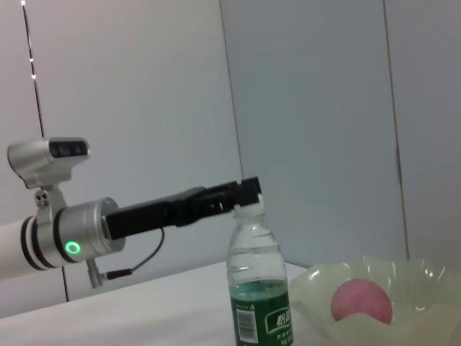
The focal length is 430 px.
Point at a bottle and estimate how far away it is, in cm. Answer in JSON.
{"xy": [256, 270], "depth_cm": 43.3}
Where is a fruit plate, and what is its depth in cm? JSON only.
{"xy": [423, 290], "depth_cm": 55.9}
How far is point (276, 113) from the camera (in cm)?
81.4
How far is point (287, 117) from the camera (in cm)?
78.9
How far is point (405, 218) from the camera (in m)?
0.607
